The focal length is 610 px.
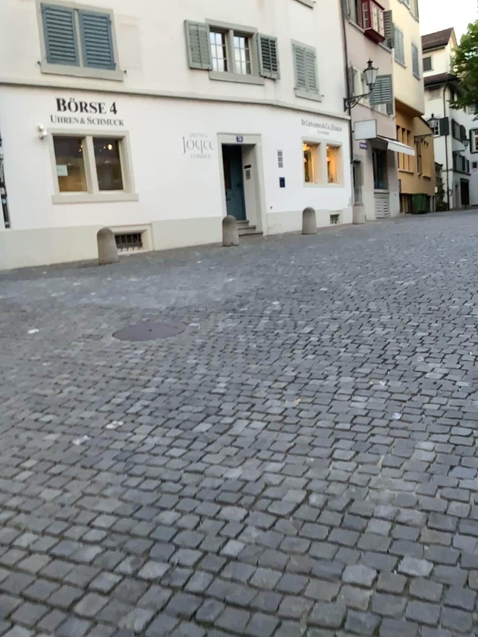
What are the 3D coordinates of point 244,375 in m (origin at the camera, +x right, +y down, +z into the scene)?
(0.04, 0.42, 4.49)

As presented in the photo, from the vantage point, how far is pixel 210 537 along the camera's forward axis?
2.45 m

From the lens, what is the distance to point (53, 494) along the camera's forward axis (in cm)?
292

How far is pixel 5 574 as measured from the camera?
235 centimetres

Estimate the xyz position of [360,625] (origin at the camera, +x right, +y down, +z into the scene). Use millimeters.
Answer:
(371, 940, 1895)

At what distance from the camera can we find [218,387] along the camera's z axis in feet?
14.1

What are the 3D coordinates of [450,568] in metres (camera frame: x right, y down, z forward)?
(0.73, 0.86, 2.12)

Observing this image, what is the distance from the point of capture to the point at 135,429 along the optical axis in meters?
3.64

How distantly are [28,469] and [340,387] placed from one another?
199cm

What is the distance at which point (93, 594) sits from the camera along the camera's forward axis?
218cm

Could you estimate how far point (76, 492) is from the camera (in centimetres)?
292

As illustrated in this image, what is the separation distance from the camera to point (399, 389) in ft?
12.6

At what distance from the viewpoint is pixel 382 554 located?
2.23 metres

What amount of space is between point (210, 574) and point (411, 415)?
167 cm

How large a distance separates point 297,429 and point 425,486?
0.89 metres

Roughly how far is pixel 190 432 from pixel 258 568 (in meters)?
1.36

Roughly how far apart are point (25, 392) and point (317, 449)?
2.47m

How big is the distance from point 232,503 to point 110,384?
7.04 ft
